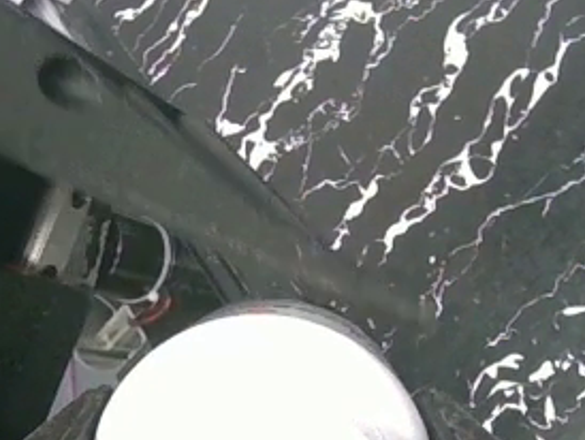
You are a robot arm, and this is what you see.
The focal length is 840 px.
What's the distance from my viewpoint to the spot at x=475, y=18? Answer: approx. 0.519 metres
Depth to the spot at x=82, y=161, please. Answer: approx. 0.135 metres
how far away is the spot at x=82, y=161 from the spot at x=481, y=35 Answer: approx. 0.419 metres
Please tell me the depth of the spot at x=161, y=278 as seen from the camera. Answer: approx. 0.599 metres
Tell me: the spot at x=267, y=253 or the spot at x=216, y=355, which is nearer the camera? Answer: the spot at x=216, y=355
How much distance separates the camera from the spot at x=45, y=129? Answer: approx. 0.133 metres
What is the distance between the camera and the spot at x=481, y=35? Answer: approx. 0.515 metres
